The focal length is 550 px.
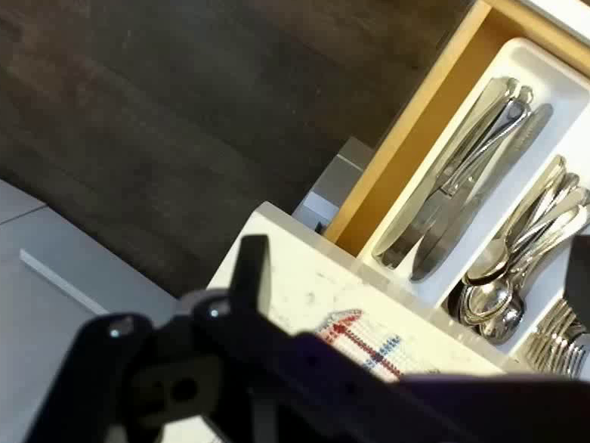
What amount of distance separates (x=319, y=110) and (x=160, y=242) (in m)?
0.546

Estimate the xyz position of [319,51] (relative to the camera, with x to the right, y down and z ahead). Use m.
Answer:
(0.058, -0.397, 1.278)

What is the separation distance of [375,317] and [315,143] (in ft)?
3.006

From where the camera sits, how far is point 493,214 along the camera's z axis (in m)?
0.562

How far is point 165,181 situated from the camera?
1.432 meters

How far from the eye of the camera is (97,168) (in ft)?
4.779

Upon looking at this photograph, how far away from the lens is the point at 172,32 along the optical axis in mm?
1327

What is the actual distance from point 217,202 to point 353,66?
1.579 feet

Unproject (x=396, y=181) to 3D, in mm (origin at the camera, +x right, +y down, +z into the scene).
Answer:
(101, -39, 544)

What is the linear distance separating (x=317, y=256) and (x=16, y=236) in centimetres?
113.4

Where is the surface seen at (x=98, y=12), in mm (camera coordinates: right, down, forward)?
(-473, -505, 1346)

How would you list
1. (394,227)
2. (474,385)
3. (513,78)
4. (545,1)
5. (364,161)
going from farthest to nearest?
(364,161) → (394,227) → (513,78) → (545,1) → (474,385)

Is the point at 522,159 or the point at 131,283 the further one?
the point at 131,283

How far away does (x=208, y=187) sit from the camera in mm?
1416

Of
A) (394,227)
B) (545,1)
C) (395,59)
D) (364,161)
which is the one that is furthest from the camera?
(395,59)

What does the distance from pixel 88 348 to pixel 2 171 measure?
5.232ft

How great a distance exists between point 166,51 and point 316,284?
104.5 cm

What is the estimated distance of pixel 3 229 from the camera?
1359mm

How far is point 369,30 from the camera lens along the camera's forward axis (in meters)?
1.248

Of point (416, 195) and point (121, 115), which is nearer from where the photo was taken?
point (416, 195)

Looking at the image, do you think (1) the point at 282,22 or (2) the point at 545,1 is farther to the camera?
(1) the point at 282,22

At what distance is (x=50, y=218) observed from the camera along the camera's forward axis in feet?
4.877

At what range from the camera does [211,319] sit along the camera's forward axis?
0.371 ft
